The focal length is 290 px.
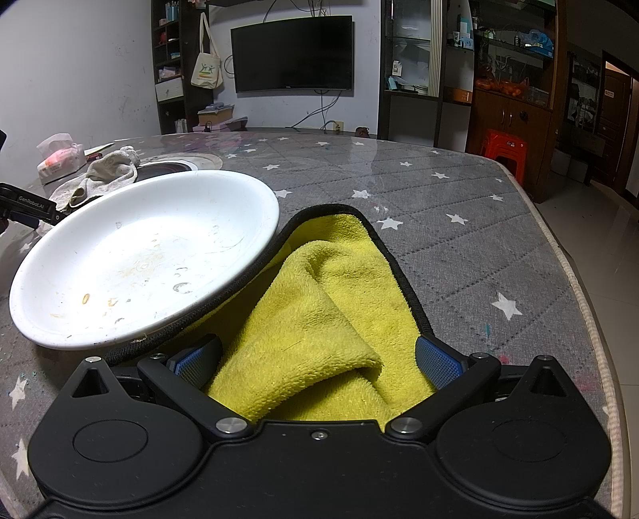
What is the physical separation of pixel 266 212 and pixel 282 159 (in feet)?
0.892

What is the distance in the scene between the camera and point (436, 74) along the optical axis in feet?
4.653

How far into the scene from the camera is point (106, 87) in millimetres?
1575

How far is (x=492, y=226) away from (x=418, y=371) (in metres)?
0.216

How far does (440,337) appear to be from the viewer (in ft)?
0.516

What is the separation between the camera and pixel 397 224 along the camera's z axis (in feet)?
0.860

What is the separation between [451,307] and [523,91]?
7.805 ft

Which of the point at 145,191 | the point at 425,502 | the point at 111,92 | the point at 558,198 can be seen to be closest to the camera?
the point at 425,502

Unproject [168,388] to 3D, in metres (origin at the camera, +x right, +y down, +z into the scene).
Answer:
(-0.040, 0.033, 0.067)

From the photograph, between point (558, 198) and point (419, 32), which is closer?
point (419, 32)

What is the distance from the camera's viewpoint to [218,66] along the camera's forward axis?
2.068 metres

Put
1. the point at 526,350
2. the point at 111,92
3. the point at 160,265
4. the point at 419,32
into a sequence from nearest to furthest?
the point at 526,350 < the point at 160,265 < the point at 419,32 < the point at 111,92

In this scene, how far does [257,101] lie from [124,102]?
1173 mm

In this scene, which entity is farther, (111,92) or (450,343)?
(111,92)

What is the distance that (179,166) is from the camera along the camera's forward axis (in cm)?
44.0

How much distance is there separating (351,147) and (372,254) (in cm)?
34.2

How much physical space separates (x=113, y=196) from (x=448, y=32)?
2.046 metres

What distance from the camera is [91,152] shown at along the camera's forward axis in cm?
65.7

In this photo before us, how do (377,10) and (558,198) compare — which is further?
(558,198)

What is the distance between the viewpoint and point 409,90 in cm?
161.3

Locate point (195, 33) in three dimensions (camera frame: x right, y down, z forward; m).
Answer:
(-1.055, -1.970, 1.817)

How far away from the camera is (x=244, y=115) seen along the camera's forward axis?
2374 millimetres

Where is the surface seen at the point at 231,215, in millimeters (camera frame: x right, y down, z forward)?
(-70, -39, 229)
